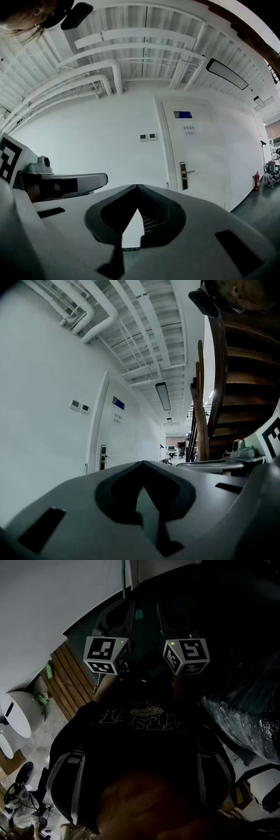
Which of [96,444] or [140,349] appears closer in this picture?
[96,444]

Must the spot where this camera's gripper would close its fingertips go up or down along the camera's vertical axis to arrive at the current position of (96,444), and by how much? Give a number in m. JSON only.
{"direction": "down", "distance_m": 0.216}

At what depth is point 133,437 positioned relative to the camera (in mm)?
1617

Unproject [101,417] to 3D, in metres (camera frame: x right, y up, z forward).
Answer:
(-0.458, 0.029, 0.934)

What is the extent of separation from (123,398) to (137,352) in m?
0.792

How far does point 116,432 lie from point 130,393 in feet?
2.807

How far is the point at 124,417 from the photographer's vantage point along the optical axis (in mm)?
1375

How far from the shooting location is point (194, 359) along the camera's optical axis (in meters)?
0.957

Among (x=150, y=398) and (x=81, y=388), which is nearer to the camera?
(x=81, y=388)

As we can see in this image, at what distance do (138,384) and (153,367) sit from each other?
1.521 feet

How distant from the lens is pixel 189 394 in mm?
1916

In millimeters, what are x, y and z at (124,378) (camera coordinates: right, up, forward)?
(-290, 761, 1416)

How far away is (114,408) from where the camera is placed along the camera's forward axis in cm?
116.1

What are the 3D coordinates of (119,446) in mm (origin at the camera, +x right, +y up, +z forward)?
(-306, -405, 1210)

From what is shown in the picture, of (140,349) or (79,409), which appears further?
(140,349)

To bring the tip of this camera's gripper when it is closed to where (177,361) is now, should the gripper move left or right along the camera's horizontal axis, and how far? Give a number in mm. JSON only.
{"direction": "right", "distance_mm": 650}

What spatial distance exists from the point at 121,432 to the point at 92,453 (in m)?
0.584

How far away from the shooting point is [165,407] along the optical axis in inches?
90.80

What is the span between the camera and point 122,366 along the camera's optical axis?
137.2 centimetres

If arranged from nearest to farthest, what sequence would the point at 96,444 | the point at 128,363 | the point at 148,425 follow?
1. the point at 96,444
2. the point at 128,363
3. the point at 148,425

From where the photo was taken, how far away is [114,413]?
1154mm

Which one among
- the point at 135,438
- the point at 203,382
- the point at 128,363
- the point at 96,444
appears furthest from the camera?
the point at 135,438

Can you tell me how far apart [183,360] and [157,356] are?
48.9 centimetres

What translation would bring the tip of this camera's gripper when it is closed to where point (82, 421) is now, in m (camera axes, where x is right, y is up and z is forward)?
(-0.567, 0.041, 0.597)

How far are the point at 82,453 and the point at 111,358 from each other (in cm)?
136.9

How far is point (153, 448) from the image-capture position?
2.883m

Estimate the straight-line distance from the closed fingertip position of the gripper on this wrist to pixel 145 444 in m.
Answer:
2.181
